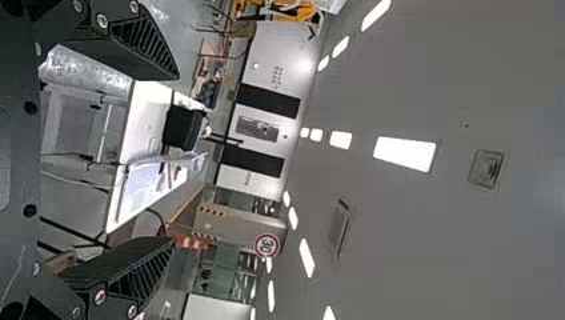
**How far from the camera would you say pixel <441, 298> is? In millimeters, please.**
2048 mm

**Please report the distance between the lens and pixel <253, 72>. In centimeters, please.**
927.3 cm

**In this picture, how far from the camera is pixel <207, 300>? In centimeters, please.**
1009.1 cm

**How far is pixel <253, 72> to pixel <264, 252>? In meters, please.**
5.965 m

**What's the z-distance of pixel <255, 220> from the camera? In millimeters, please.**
7484 mm

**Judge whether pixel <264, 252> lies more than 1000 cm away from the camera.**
no

